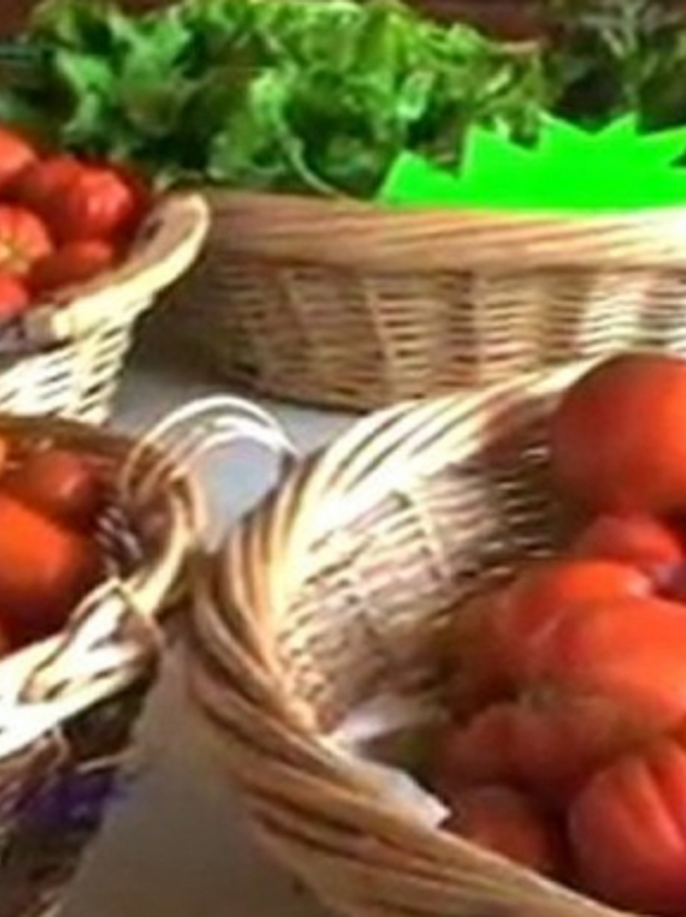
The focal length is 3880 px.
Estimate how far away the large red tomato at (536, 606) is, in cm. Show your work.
Opposite edges: (448, 701), (635, 567)
True size ≈ 8.1 cm
Apparent size = sqrt((635 - 448)^2 + (701 - 567)^2) = 230 px
Distance = focal length * true size / apparent size = 3880 * 8.1 / 230 = 136.6 cm
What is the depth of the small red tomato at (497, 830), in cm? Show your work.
Opposite edges: (446, 799), (561, 852)
True size ≈ 4.1 cm
Apparent size = sqrt((561 - 446)^2 + (852 - 799)^2) = 127 px
Distance = focal length * true size / apparent size = 3880 * 4.1 / 127 = 125.3 cm
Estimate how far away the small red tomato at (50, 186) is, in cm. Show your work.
Opposite edges: (21, 203), (70, 155)
True size ≈ 3.5 cm
Apparent size = sqrt((70 - 21)^2 + (203 - 155)^2) = 69 px
Distance = focal length * true size / apparent size = 3880 * 3.5 / 69 = 196.8 cm
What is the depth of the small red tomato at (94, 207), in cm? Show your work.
Opposite edges: (50, 203), (140, 202)
True size ≈ 4.5 cm
Apparent size = sqrt((140 - 50)^2 + (203 - 202)^2) = 90 px
Distance = focal length * true size / apparent size = 3880 * 4.5 / 90 = 194.0 cm
